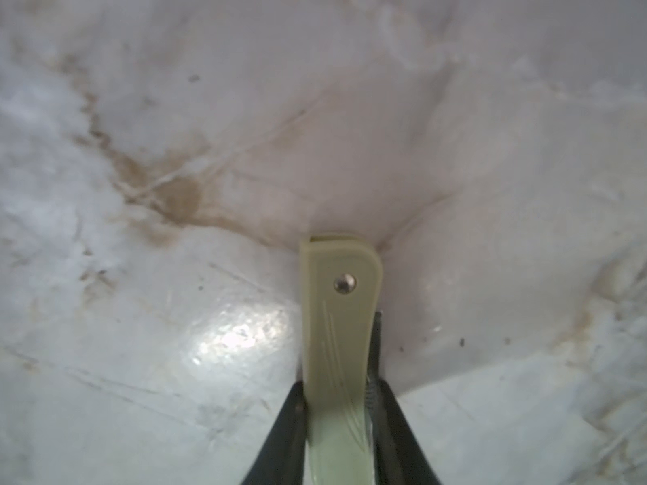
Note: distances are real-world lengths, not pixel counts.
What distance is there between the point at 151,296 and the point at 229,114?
5.7cm

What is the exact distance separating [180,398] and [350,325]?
0.071 meters

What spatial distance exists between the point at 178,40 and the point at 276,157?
1.20 inches

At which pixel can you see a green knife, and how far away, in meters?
(339, 294), 0.073 meters

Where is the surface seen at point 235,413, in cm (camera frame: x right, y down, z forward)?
(-3.2, 5.9, 10.3)

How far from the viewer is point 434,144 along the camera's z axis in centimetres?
6.6

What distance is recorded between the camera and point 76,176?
0.245 ft

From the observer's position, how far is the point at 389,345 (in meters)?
0.088

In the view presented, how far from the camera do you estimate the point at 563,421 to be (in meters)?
0.096

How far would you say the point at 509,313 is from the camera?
0.267 feet

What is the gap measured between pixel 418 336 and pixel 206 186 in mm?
76

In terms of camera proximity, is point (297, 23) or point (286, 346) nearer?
point (297, 23)

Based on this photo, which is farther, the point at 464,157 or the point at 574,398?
the point at 574,398

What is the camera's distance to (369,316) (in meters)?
0.074

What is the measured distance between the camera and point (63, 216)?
79mm

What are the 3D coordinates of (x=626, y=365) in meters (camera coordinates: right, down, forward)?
(0.103, 0.039, 0.086)

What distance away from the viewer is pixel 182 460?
114 millimetres
